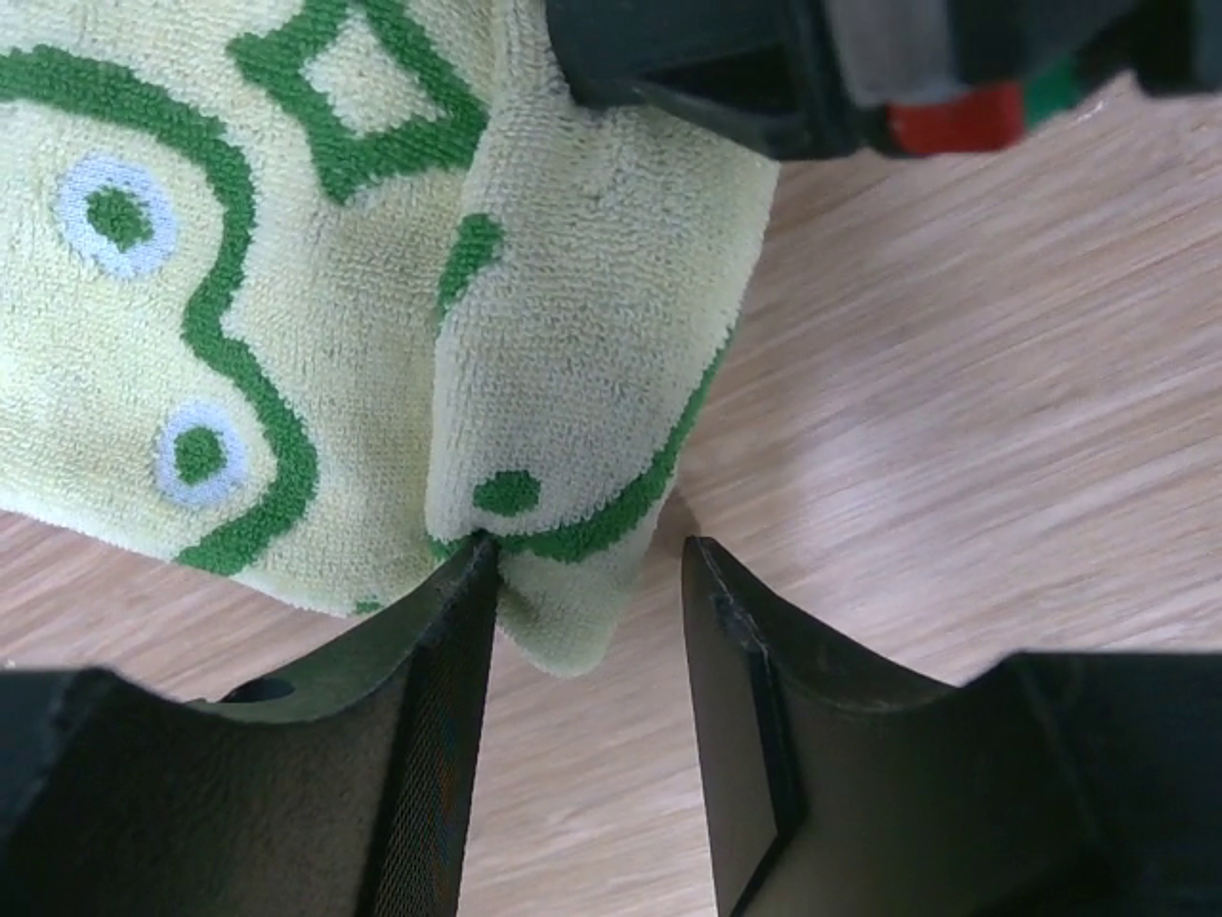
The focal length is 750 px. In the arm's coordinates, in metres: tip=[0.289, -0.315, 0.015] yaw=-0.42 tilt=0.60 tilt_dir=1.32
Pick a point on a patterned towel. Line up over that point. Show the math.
Patterned towel: at (354, 304)
Where the gripper would land: (595, 554)
Error right in the picture: about -0.041 m
Error up in the picture: about 0.050 m
Picture right, in the arm's axes = (cos(yaw), sin(yaw)) = (cos(-0.42), sin(-0.42)) = (0.913, -0.408)
Picture up, in the arm's axes = (-sin(yaw), cos(yaw)) = (0.408, 0.913)
Move = error right * picture right + error up * picture up = -0.041 * (0.913, -0.408) + 0.050 * (0.408, 0.913) = (-0.017, 0.062) m
New position = tip + move = (0.289, -0.315) + (-0.017, 0.062) = (0.272, -0.253) m
Length of the move = sqrt((-0.017)^2 + 0.062^2) = 0.064 m
Lined up before the move (within 0.02 m)? 0.064 >= 0.02, so no
